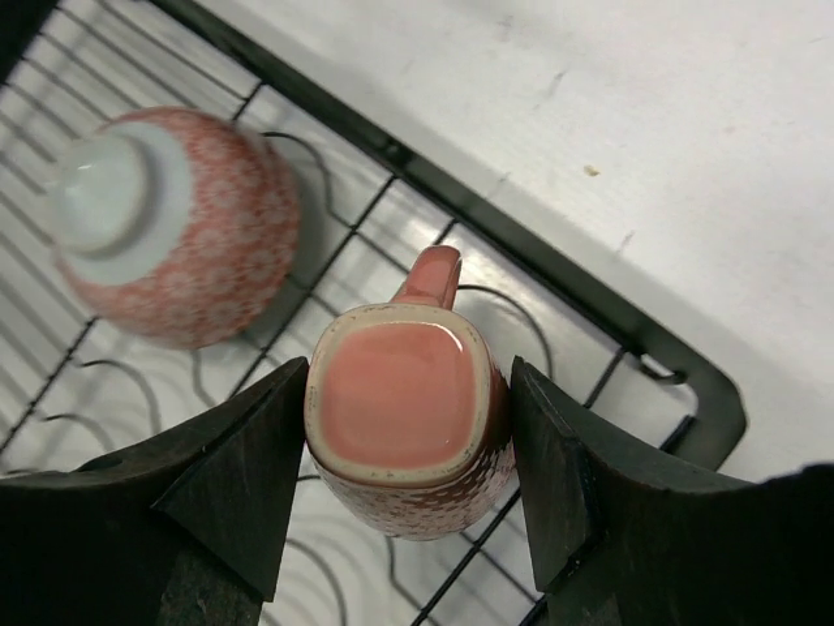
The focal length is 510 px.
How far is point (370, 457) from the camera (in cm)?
11.4
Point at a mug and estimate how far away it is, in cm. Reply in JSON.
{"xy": [407, 420], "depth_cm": 11.6}
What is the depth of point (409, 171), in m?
0.21
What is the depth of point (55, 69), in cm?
31.0
